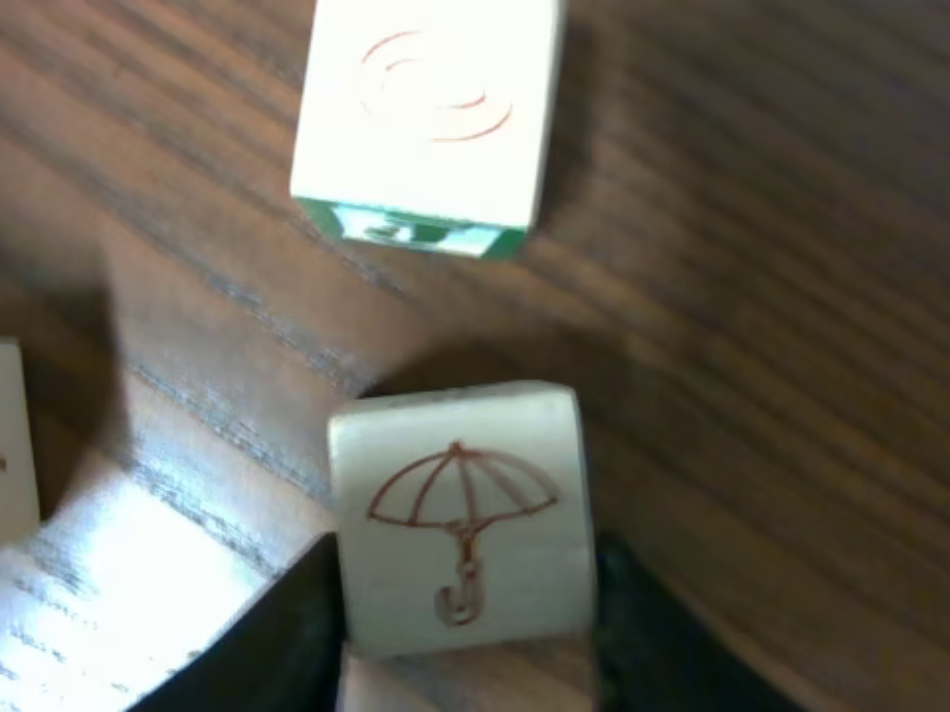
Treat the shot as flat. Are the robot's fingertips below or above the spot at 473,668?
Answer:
Above.
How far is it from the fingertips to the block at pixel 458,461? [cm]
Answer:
2.4 cm.
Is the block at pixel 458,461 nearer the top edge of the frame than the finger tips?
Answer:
Yes.
